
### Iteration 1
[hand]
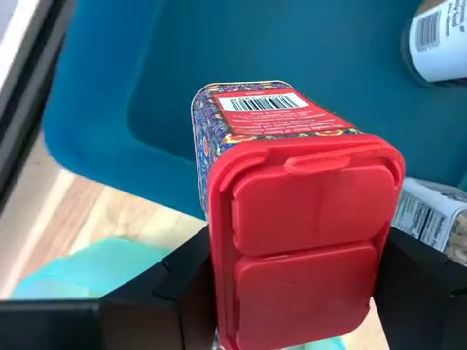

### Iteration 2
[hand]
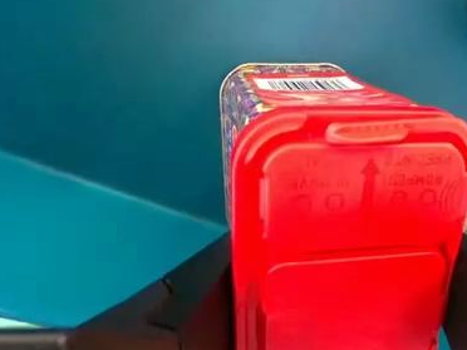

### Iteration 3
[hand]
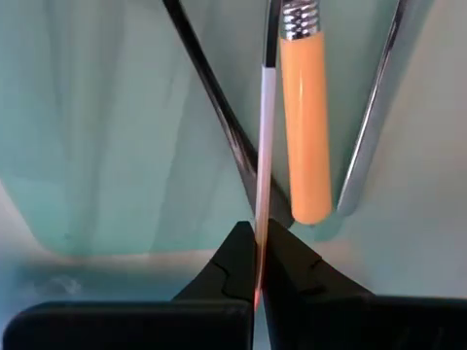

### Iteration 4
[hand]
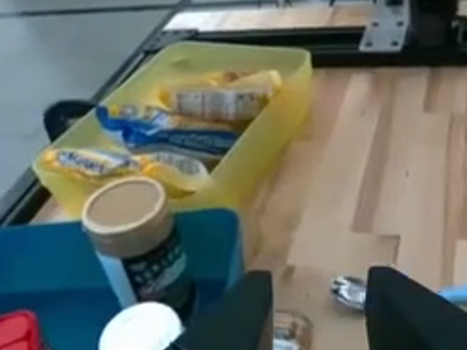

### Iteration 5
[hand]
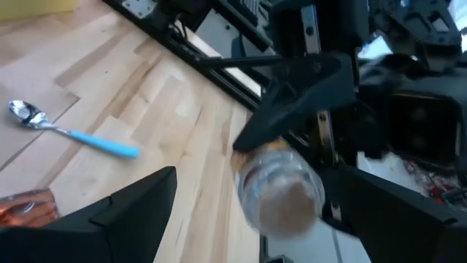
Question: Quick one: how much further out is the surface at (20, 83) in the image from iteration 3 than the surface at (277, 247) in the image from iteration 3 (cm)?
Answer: Around 2.6 centimeters, I think.

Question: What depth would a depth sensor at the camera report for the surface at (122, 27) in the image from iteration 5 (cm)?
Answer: Roughly 51.0 centimeters from the viewpoint.

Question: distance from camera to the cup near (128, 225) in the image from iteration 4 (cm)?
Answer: Close to 39.0 centimeters.

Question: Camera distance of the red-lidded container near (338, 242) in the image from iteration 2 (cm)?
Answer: The depth is 6.9 centimeters.

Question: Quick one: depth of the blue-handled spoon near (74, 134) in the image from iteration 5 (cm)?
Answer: 30.5 centimeters.

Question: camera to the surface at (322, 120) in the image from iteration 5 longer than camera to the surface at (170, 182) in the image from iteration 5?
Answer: yes

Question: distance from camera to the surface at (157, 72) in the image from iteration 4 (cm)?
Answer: About 70.2 centimeters from the camera.

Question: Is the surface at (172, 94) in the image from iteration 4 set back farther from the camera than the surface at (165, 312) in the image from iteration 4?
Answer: yes

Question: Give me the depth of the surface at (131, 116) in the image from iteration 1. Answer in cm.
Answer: Approximately 21.3 centimeters.

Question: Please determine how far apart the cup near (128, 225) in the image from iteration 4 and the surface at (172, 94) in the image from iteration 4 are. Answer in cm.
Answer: roughly 23.0 centimeters

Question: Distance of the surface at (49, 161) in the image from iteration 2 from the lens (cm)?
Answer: Looks like 15.5 centimeters.

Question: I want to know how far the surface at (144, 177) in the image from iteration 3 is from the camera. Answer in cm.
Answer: 14.2 centimeters, roughly.

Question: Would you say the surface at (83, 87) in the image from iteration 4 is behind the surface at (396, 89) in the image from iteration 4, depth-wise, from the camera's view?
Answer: yes

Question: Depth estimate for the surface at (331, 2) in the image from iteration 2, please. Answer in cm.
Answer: Maybe 14.0 centimeters.

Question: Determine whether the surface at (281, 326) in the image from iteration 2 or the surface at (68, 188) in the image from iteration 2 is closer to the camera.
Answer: The surface at (281, 326) in the image from iteration 2, it seems.

